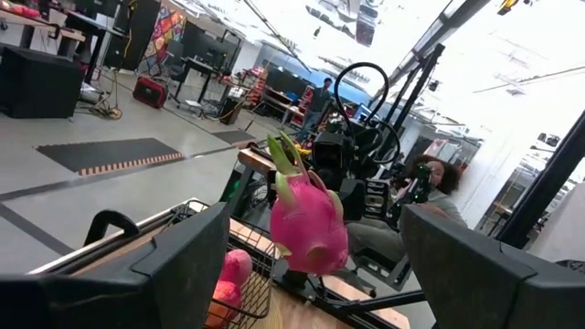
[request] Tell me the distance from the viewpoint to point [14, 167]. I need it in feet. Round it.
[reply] It's roughly 7 feet from the lens.
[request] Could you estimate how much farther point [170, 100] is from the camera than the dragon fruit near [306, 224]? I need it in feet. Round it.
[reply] Roughly 17 feet farther from the camera.
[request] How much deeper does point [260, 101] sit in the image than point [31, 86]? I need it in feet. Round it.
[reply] My estimate is 10 feet.
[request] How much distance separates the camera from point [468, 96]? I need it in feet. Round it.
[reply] It's about 16 feet away.
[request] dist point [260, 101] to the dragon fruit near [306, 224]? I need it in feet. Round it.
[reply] Just about 19 feet.
